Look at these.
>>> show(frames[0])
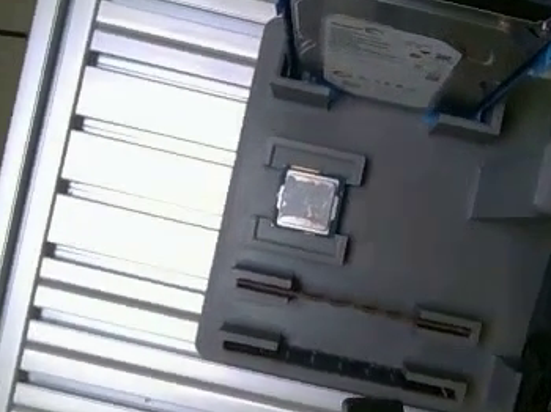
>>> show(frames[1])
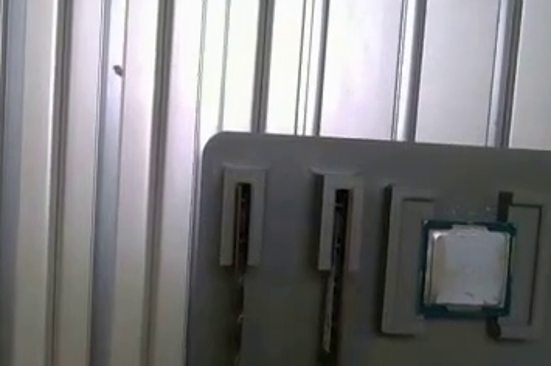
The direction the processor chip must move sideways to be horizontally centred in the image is left.
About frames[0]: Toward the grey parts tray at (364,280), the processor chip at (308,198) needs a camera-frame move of 0.033 m to the right, 0.047 m down and 0.013 m forward.
